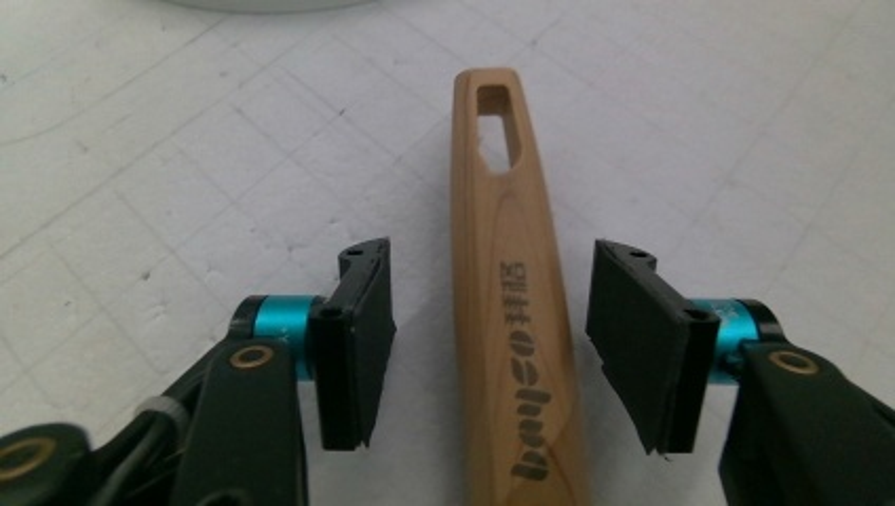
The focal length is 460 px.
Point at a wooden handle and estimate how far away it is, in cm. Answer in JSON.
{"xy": [526, 469], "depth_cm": 7.9}
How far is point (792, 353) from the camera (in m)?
0.066
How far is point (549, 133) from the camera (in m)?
0.132
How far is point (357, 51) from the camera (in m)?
0.143
